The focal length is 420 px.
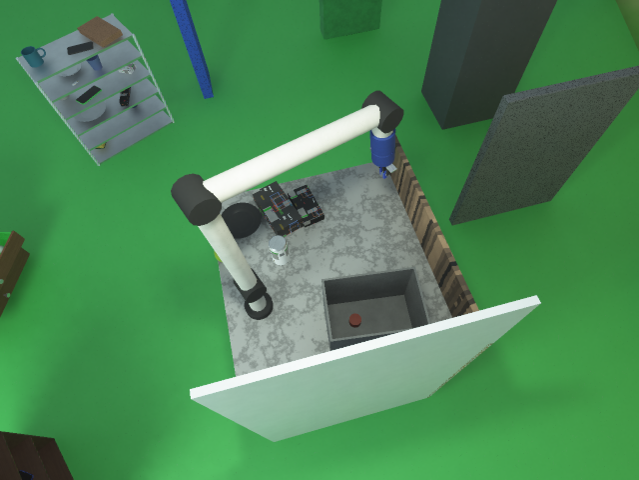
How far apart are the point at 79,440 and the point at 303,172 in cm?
196.0

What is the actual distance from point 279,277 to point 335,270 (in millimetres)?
215

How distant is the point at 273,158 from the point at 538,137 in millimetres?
1600

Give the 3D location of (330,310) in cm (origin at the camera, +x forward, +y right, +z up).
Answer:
(148.5, 4.1, -25.1)

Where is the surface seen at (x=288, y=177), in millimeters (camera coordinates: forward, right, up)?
(2812, -212, 421)

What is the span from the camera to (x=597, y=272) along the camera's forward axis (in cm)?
239.3

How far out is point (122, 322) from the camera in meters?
2.35

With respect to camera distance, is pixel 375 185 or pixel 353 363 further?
pixel 375 185

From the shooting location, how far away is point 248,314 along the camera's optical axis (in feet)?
4.82

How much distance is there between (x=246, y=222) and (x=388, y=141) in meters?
0.75

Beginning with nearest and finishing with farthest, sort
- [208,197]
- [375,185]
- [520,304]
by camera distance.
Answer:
1. [208,197]
2. [520,304]
3. [375,185]

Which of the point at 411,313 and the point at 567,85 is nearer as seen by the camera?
the point at 411,313

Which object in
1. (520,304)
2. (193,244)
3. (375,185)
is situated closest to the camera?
(520,304)

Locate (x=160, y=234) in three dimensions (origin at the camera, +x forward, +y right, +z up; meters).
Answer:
(2.627, -1.005, 0.035)

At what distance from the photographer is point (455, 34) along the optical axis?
2.48 m

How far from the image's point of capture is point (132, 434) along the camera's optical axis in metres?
2.06

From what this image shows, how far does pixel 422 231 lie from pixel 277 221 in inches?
21.75

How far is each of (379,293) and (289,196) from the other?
0.55 m

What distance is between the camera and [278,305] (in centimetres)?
150.5

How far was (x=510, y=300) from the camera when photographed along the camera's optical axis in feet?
7.64

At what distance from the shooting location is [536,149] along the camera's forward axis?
2.08m

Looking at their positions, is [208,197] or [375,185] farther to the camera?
[375,185]

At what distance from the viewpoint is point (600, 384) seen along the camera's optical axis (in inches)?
82.55
